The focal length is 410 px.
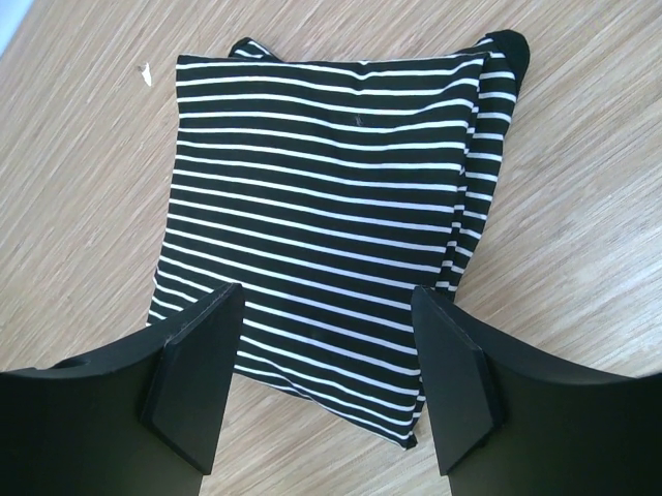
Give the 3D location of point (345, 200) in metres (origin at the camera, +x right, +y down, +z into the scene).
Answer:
(0.007, -0.024, 0.208)

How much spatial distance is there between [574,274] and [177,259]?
22.0cm

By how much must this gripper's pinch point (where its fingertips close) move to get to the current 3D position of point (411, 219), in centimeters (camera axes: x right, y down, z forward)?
(4.0, -3.1, 4.2)

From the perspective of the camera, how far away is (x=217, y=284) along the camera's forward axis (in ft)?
0.781

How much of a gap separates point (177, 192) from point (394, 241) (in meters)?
0.146

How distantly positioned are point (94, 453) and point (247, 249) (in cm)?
17.2

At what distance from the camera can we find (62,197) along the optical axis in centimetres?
36.2

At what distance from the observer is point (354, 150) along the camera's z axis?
0.209 m

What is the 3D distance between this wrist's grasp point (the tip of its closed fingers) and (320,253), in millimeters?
65

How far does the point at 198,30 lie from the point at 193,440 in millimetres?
296

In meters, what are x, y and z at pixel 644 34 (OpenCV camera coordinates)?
(0.136, -0.093, 0.175)

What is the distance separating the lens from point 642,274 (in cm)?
17.0

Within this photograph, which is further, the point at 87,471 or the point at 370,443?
the point at 370,443

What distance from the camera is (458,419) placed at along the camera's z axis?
9.6 cm

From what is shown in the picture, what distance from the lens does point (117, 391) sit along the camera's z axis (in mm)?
64

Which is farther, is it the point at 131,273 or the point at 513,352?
the point at 131,273

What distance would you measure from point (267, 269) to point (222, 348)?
0.338 ft

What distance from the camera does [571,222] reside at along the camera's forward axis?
7.21 inches

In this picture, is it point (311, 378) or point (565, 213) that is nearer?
point (565, 213)

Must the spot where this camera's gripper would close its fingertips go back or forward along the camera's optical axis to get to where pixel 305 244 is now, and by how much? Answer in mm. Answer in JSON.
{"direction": "forward", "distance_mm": 67}

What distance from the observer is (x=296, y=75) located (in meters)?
0.218

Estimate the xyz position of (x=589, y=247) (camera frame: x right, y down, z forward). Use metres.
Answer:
(0.115, 0.000, 0.180)

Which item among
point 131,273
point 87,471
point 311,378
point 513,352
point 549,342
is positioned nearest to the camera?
point 87,471

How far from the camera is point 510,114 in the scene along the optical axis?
0.188 meters

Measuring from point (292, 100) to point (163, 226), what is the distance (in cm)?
14.8

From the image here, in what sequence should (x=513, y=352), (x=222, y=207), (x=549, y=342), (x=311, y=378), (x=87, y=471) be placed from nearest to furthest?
1. (x=87, y=471)
2. (x=513, y=352)
3. (x=549, y=342)
4. (x=311, y=378)
5. (x=222, y=207)

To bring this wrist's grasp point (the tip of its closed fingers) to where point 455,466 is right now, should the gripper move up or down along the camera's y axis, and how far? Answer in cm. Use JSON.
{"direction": "down", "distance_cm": 3.6}
